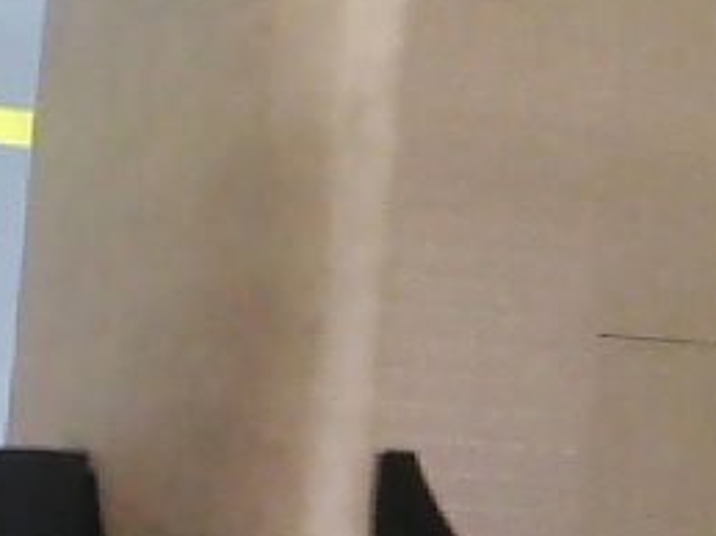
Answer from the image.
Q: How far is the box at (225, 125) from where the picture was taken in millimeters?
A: 89
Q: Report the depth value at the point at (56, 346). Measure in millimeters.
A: 150
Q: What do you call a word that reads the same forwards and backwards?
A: A word that reads the same in both directions is called a palindrome.
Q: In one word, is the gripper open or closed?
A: Open
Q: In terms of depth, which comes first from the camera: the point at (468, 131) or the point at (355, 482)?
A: point at (355, 482)
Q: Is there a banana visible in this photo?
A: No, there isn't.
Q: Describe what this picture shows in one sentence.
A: A blurry close-up of a tan, cardboard-like surface with a pale vertical band and a thin dark line at the right, with two black gripper tips at the bottom and a grey strip with a yellow patch at the left edge.
